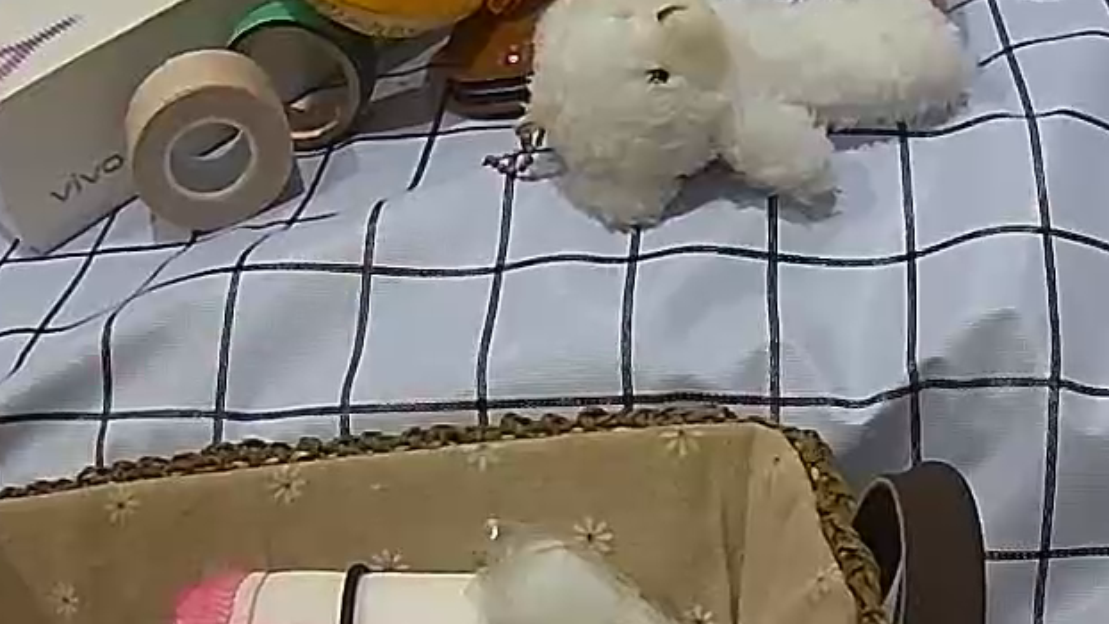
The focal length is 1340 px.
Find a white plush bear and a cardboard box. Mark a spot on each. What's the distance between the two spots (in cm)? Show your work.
White plush bear: pixel (657, 81), depth ≈ 31.1 cm
Cardboard box: pixel (24, 81), depth ≈ 36.0 cm
Gap across the image ≈ 18.4 cm
Depth gap = 36.0 − 31.1 = 4.9 cm
Total distance = √(gap across the image² + depth gap²) = √(18.4² + 4.9²) = 19.0 cm
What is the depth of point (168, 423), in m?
0.327
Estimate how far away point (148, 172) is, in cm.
36.2
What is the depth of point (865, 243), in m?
0.318
